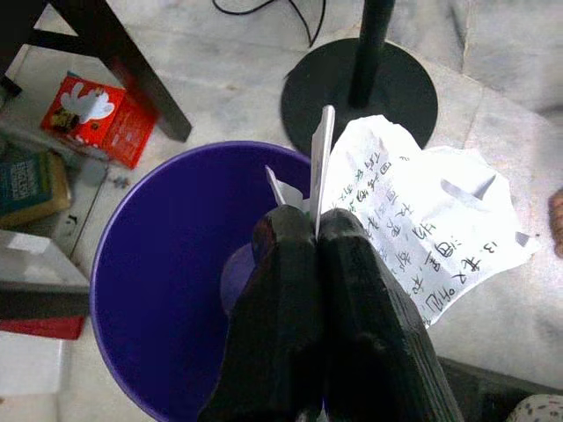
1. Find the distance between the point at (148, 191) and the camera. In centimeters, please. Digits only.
35.8
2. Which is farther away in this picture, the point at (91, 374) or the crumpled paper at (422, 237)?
point at (91, 374)
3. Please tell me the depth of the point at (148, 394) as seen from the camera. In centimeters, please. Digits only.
31.3
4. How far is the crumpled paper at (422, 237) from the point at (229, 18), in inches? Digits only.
31.4
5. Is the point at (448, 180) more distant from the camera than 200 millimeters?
no
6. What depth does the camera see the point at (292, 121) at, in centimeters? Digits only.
68.5
